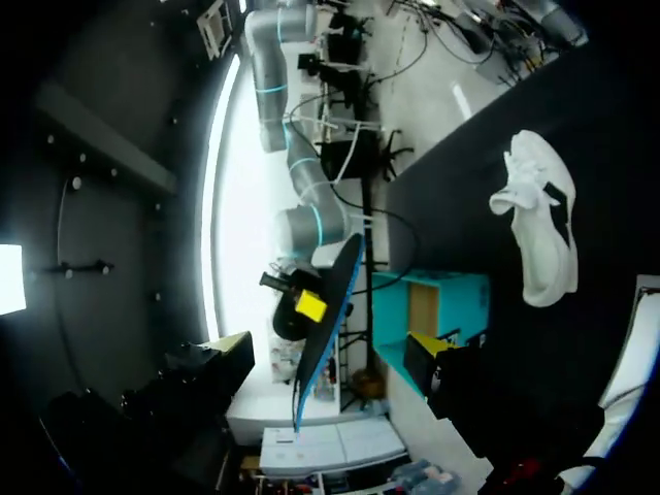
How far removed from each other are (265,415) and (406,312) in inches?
125.11

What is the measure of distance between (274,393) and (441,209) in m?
3.804

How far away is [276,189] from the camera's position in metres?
3.151

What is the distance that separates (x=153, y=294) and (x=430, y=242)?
3.241 meters

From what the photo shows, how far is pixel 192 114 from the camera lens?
259.0cm

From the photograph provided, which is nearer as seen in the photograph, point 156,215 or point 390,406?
point 156,215

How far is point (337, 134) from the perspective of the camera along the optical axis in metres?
2.757

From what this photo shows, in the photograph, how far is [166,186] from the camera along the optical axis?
7.248 feet

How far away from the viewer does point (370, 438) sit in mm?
2114

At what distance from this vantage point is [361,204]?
3.360 m

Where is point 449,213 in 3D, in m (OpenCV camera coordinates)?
(0.328, -0.111, 0.541)

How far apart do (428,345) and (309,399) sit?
3.795m

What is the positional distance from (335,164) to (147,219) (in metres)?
2.579

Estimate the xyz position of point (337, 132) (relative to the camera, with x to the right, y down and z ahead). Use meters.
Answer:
(0.083, -1.724, 2.759)

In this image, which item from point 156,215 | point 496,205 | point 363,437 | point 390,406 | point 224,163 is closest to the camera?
point 496,205

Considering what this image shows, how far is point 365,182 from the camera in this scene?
3355 millimetres

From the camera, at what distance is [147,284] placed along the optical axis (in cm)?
213.1

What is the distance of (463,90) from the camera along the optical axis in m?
1.052

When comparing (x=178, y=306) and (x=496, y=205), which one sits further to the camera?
(x=178, y=306)

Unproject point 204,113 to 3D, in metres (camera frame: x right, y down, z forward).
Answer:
(-2.190, -2.411, 2.704)

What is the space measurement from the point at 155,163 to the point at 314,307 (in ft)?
9.551

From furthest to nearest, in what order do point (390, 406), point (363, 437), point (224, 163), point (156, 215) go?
point (224, 163), point (390, 406), point (156, 215), point (363, 437)
